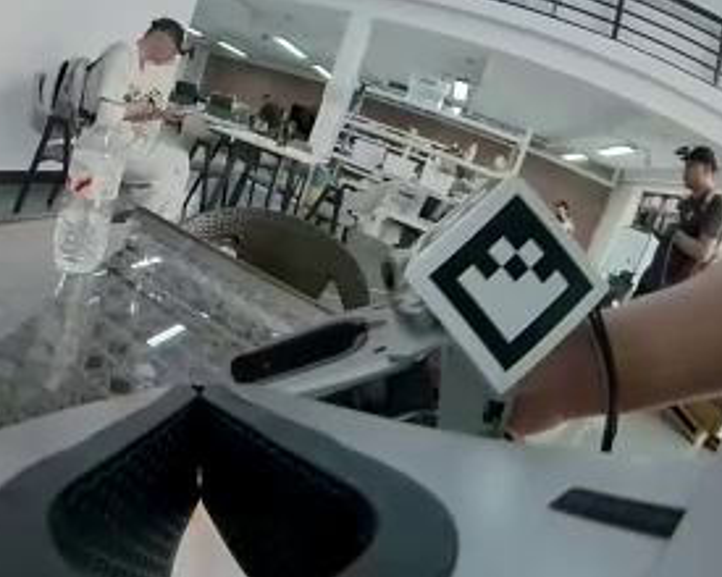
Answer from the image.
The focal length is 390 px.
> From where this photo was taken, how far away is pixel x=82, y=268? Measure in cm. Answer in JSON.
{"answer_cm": 41.1}
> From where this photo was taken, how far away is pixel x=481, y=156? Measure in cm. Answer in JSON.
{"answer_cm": 441.5}
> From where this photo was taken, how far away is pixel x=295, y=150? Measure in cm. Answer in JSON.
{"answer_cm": 226.5}
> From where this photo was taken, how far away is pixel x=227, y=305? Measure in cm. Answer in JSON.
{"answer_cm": 57.0}
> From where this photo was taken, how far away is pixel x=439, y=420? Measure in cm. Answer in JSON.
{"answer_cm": 19.9}
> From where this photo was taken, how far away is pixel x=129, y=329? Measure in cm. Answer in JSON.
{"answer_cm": 40.6}
